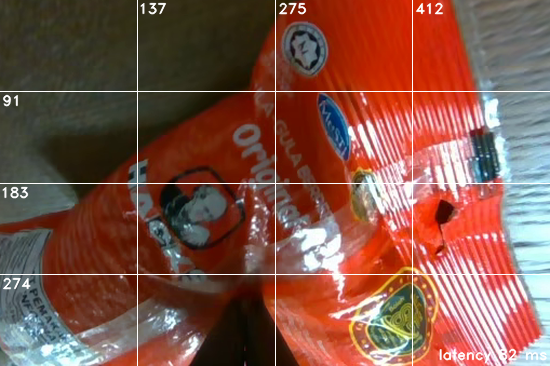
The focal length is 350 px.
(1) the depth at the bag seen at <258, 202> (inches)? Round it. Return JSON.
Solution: {"value_in": 3}
